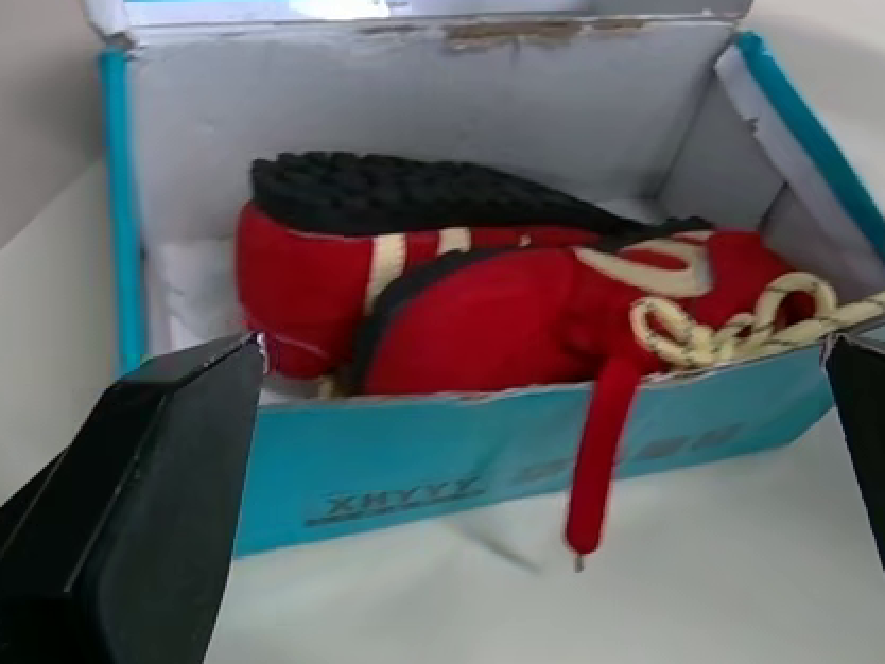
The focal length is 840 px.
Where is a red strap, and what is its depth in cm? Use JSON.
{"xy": [614, 393], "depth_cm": 19.8}
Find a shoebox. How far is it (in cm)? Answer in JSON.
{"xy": [622, 92], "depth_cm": 28.2}
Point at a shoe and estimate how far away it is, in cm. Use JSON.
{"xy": [336, 223], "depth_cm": 21.7}
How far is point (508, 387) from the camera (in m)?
0.217
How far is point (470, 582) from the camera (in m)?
0.236
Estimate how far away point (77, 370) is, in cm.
25.0
